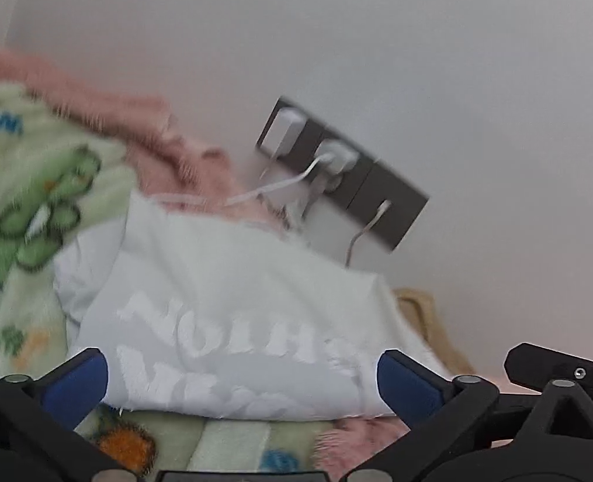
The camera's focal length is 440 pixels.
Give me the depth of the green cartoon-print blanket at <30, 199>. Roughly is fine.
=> It's about 40cm away.
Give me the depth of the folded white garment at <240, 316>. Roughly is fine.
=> It's about 30cm away.
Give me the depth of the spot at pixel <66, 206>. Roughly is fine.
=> It's about 40cm away.
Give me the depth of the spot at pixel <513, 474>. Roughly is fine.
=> It's about 6cm away.
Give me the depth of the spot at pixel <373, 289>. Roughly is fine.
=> It's about 42cm away.
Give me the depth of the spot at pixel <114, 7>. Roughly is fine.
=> It's about 75cm away.
